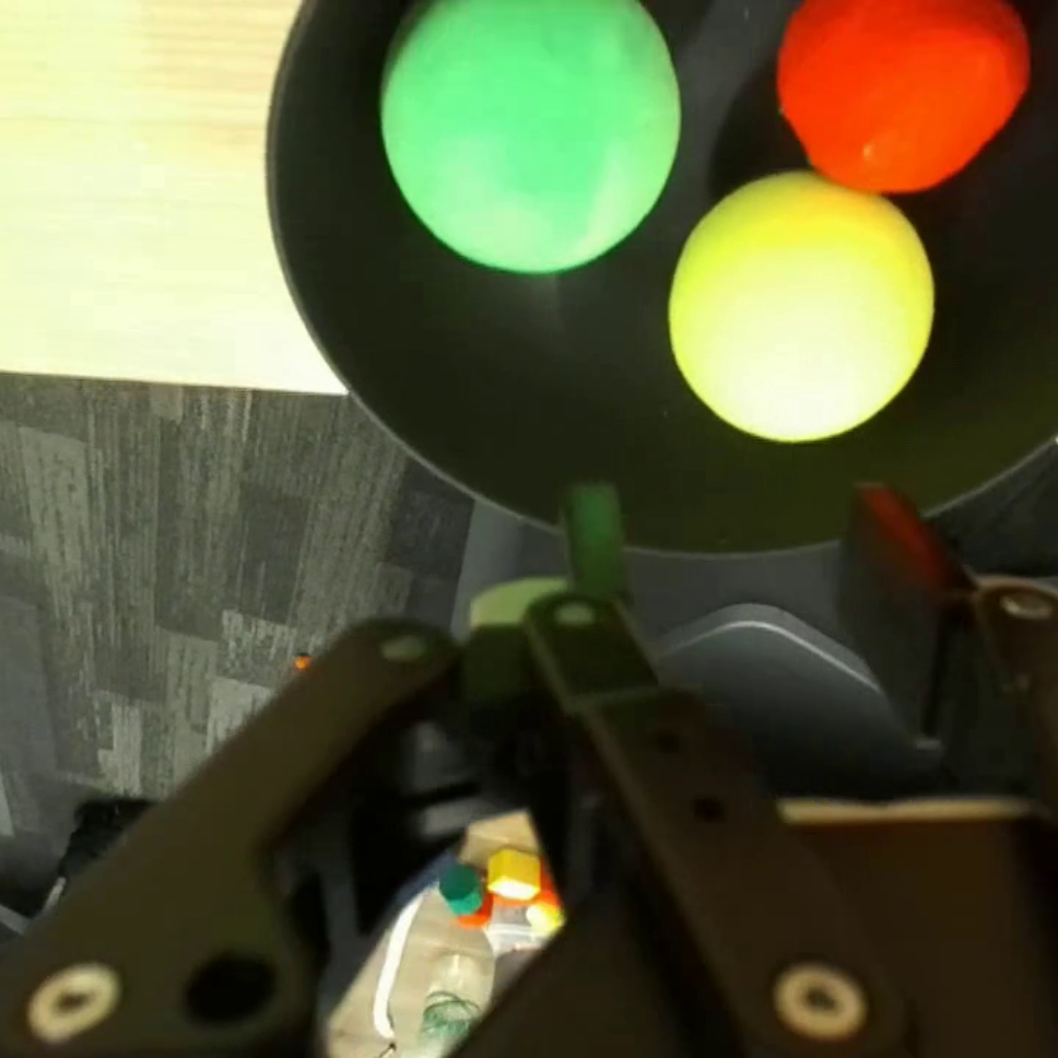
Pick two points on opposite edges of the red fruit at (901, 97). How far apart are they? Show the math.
True size ≈ 4.7 cm
Opposite edges: (778, 97), (1021, 97)
Size in the image = 1021 − 778 = 243 px
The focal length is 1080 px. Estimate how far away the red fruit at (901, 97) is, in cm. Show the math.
Distance from the camera = focal length × true size / size in the image = 1080 × 4.7 / 243 = 20.9 cm
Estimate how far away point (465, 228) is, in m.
0.218
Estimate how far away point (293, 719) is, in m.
0.106
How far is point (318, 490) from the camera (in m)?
1.438
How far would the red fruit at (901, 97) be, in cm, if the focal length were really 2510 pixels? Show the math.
Distance from the camera = focal length × true size / size in the image = 2510 × 4.7 / 243 = 48.5 cm
